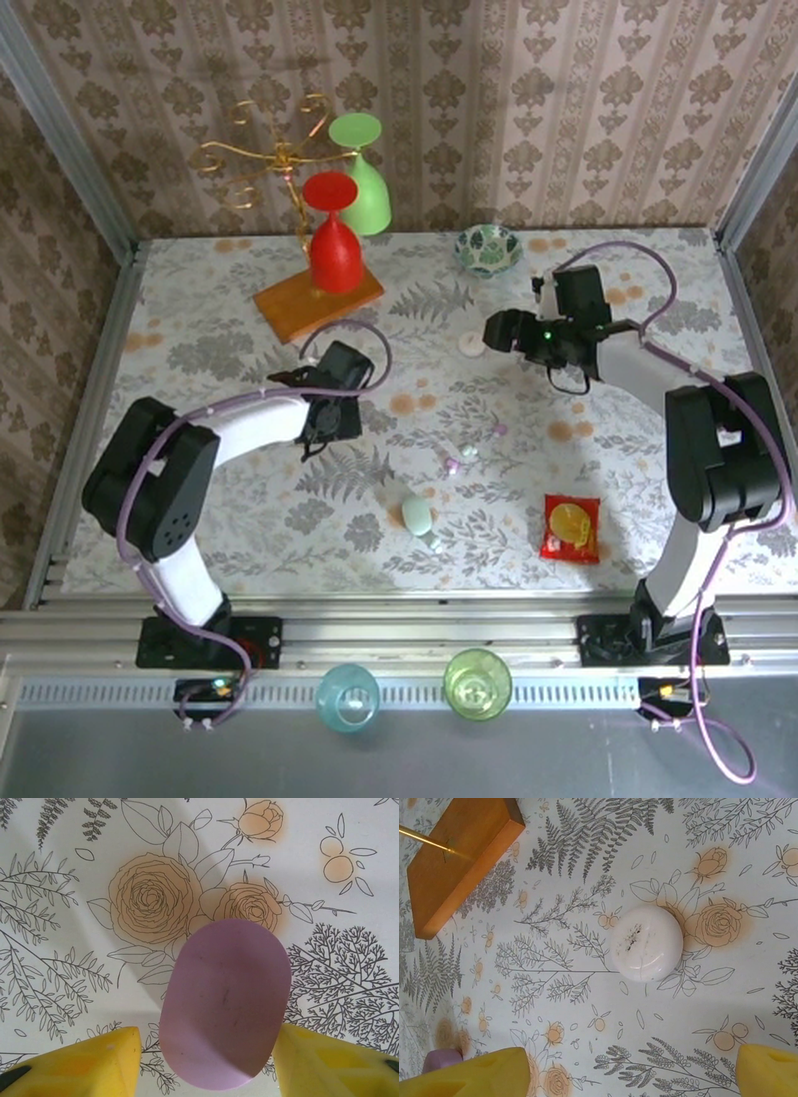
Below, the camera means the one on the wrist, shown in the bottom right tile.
delta to the white case at (646, 944) (gripper frame) ... Right by 10 mm, up by 1 mm and forward by 91 mm
